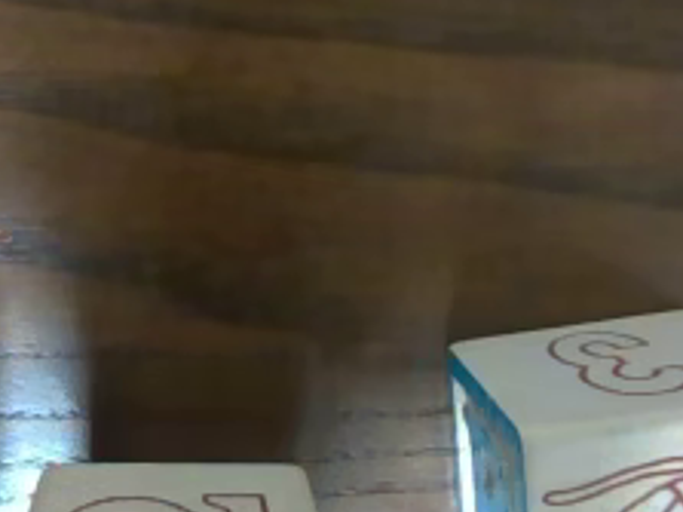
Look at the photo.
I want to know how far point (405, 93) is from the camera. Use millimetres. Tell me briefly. Looking through the camera, point (405, 93) is about 118 millimetres away.
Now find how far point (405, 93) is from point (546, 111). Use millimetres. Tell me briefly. Between point (546, 111) and point (405, 93), the distance is 16 millimetres.
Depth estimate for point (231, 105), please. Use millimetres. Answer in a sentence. In this image, the depth of point (231, 105) is roughly 115 millimetres.
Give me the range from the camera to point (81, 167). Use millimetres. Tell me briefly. The photo places point (81, 167) at a depth of 113 millimetres.
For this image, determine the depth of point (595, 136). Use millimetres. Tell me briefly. The range from the camera to point (595, 136) is 122 millimetres.
